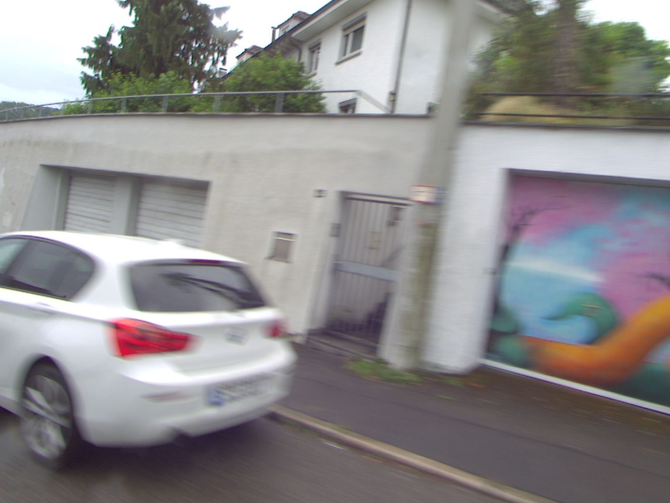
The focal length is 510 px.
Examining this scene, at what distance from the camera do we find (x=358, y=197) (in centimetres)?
784

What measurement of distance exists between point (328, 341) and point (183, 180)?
4.25 m

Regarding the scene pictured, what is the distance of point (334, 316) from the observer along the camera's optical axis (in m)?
7.75

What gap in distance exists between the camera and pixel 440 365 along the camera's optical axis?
6.19 m

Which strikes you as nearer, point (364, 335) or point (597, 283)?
point (597, 283)

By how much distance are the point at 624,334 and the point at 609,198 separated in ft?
4.95

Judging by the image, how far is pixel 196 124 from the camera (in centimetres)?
936

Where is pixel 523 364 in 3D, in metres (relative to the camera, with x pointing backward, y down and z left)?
(-6.22, 1.34, -2.32)

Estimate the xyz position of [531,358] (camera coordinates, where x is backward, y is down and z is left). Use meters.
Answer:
(-6.19, 1.27, -2.41)

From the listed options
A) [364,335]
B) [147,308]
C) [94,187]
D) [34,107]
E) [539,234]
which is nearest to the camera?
[147,308]

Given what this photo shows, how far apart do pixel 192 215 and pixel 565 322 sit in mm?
7026

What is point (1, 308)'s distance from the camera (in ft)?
11.7

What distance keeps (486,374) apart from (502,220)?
6.02ft

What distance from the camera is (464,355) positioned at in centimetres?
609

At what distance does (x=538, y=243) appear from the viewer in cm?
626

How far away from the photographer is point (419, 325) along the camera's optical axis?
19.6 ft

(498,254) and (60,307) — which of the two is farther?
(498,254)

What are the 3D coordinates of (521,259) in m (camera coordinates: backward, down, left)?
(-6.35, 0.10, -2.34)

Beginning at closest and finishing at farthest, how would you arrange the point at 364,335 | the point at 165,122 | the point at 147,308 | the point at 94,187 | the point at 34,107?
the point at 147,308 → the point at 364,335 → the point at 165,122 → the point at 94,187 → the point at 34,107

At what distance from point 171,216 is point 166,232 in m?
0.36

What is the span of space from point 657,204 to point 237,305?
4.87 meters

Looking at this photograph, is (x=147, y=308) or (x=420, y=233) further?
(x=420, y=233)

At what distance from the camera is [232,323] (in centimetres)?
338
